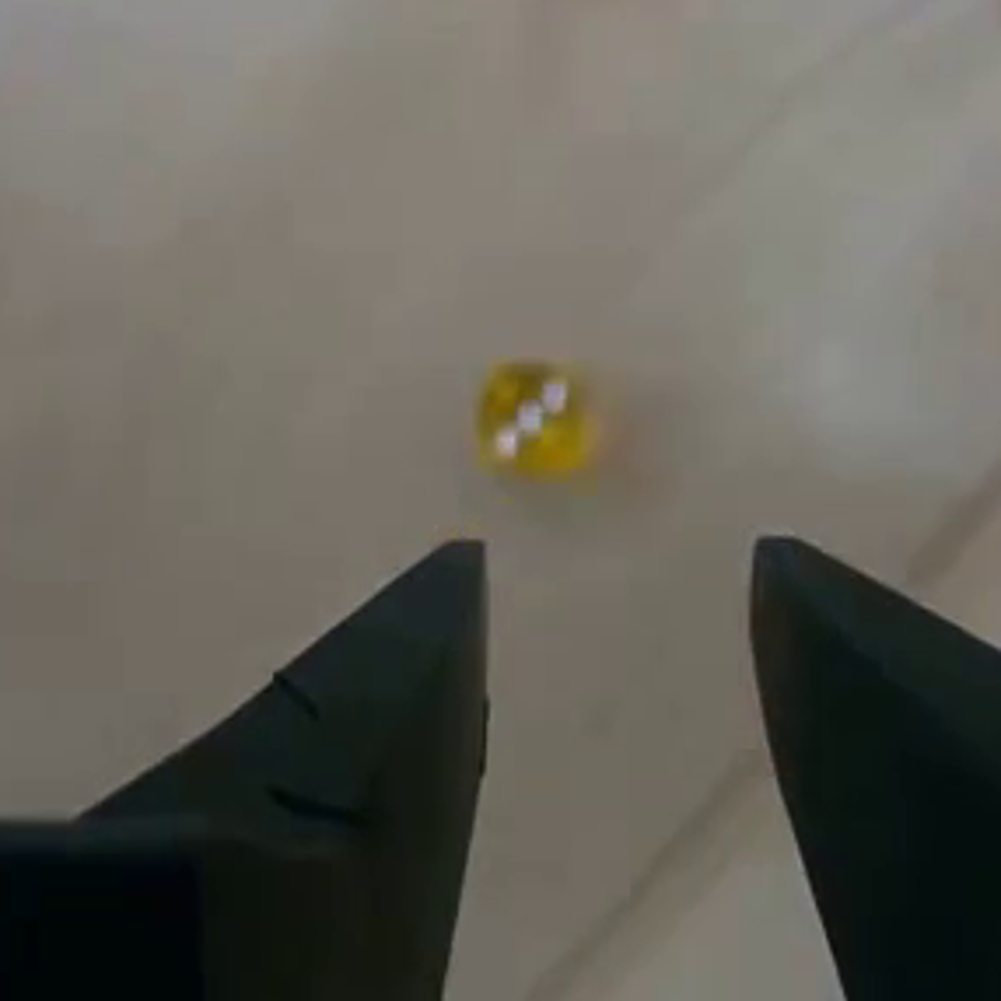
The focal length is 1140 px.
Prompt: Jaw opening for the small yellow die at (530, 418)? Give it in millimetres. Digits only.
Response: 16

